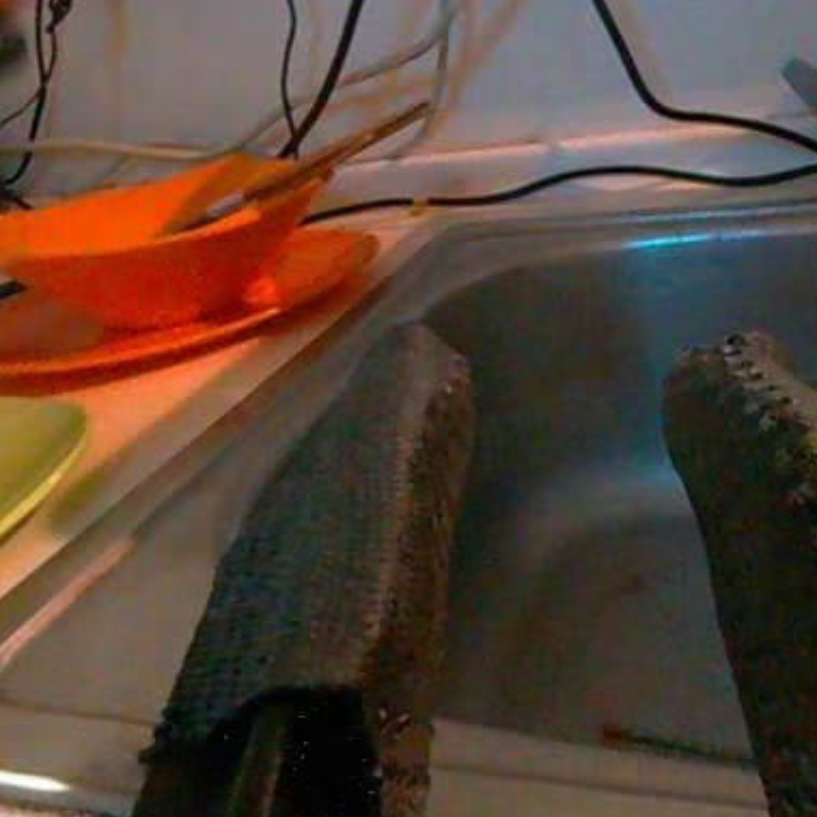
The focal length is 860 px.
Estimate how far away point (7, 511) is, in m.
0.266
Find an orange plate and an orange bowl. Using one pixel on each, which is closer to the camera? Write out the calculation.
Orange plate: pixel (26, 337), depth ≈ 46.0 cm
Orange bowl: pixel (117, 289), depth ≈ 41.7 cm
Depths: 41.7 < 46.0
Answer: orange bowl
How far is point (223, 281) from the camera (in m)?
0.443
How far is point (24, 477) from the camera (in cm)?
29.7
